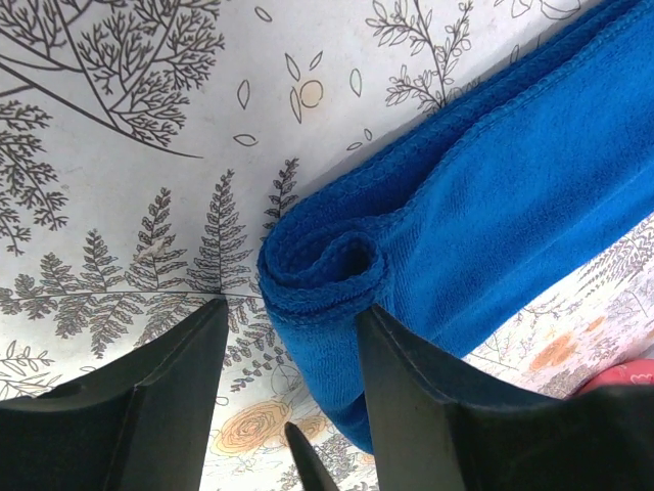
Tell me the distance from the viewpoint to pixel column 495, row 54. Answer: About 14.4 centimetres.
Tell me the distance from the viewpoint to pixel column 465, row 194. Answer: About 16.1 centimetres.
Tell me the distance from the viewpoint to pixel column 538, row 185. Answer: About 17.8 centimetres.
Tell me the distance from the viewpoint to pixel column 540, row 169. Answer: About 17.3 centimetres.
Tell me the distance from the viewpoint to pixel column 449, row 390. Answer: About 7.5 centimetres.
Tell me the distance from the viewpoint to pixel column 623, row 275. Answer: About 36.3 centimetres.
